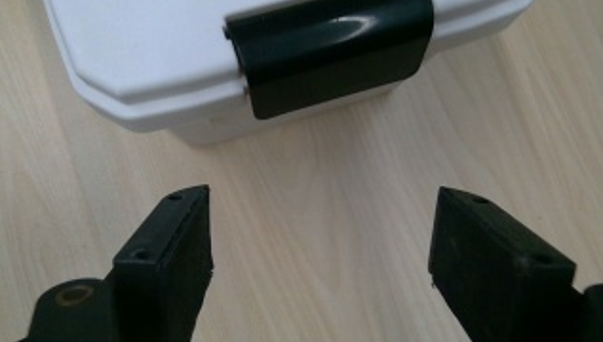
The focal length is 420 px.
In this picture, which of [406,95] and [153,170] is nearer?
[153,170]

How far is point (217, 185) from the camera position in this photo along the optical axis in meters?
0.27

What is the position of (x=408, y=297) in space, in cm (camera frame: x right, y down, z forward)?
(7.1, 8.5, 27.7)

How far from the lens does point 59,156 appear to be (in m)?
0.26

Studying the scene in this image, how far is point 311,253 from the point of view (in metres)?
0.27

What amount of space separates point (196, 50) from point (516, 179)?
24.9 cm

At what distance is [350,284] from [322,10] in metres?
0.19

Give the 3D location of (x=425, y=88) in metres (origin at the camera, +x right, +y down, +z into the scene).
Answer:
(0.086, -0.057, 0.294)

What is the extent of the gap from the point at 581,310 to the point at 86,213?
26.6 centimetres

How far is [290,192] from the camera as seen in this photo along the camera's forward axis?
0.28 metres

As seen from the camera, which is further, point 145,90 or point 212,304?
point 212,304

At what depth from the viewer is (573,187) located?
0.30 meters

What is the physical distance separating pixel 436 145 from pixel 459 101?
0.04 meters

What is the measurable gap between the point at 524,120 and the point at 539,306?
10.45 inches

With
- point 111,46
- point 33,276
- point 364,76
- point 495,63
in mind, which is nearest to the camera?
point 111,46

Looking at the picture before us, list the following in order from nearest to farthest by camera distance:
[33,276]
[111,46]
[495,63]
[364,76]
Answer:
[111,46], [364,76], [33,276], [495,63]

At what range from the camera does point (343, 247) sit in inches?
10.85

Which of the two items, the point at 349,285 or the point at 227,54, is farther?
the point at 349,285

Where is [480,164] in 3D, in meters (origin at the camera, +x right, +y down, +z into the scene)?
(0.124, -0.004, 0.293)

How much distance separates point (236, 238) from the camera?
268 mm

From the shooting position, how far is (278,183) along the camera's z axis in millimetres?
275

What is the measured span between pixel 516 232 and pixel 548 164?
0.849 ft

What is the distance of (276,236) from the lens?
271mm
